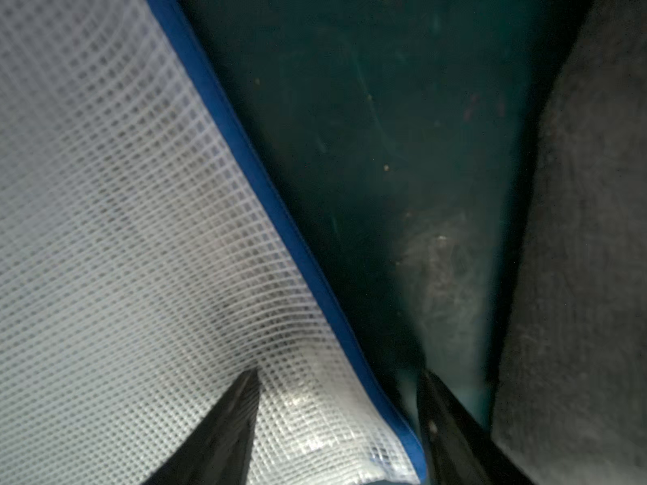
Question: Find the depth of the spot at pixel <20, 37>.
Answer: 6.4 cm

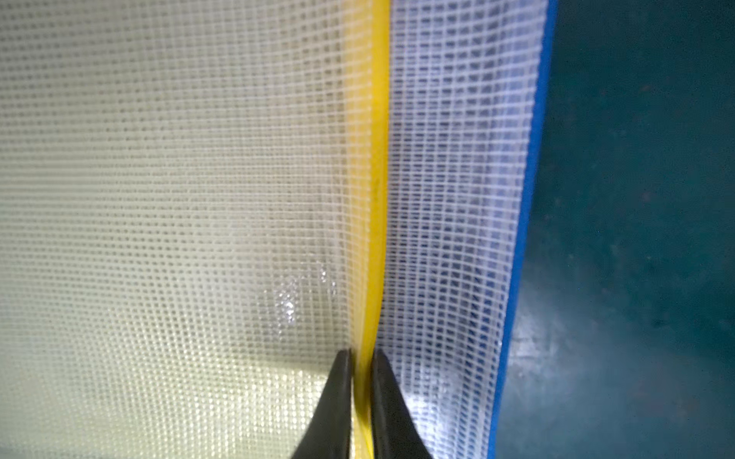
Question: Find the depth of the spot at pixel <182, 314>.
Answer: 9.7 cm

